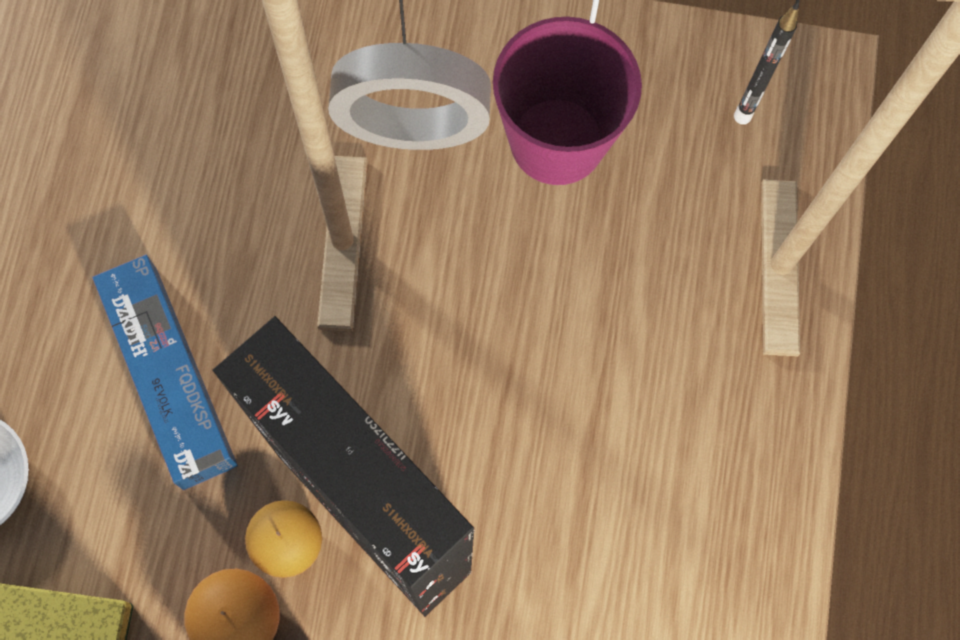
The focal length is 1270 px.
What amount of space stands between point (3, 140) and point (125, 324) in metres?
0.231

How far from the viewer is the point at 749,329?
1.103 metres

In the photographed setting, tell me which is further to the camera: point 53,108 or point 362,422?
point 53,108

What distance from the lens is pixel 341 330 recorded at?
43.08 inches

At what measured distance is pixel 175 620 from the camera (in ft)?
3.367

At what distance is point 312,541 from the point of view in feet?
3.286

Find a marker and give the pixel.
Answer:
[767, 65]

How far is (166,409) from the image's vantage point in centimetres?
103.6

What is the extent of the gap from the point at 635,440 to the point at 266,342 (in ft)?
1.310

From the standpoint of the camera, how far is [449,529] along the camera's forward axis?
2.482 feet

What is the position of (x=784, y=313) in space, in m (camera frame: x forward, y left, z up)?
(1.095, -0.263, 0.006)

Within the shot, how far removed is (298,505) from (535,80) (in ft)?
1.378

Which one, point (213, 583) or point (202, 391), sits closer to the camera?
point (213, 583)

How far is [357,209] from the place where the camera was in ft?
3.665

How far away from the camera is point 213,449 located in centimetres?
102.7

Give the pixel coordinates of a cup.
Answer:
(565, 96)

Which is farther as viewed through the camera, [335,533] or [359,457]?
[335,533]

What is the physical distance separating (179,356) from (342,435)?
32.5 cm

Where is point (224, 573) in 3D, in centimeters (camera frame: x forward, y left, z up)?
(98.7, 19.9, -19.8)
